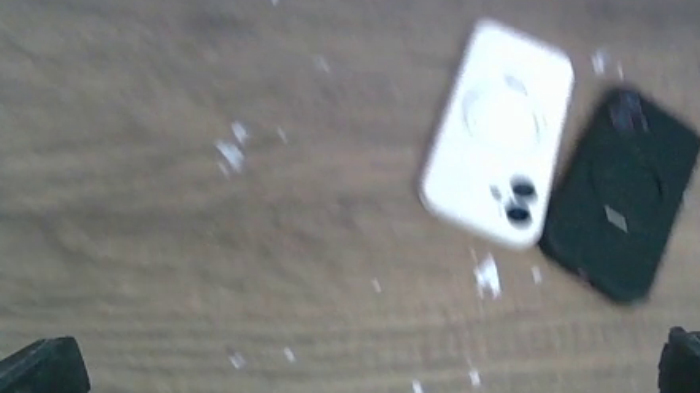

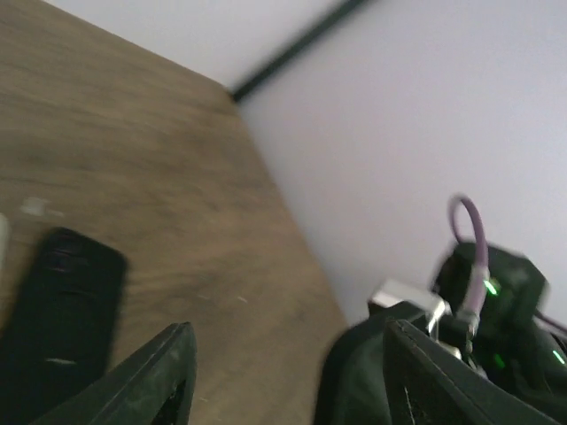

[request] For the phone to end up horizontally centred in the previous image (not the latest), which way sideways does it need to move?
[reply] left
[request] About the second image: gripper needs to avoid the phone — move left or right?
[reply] right
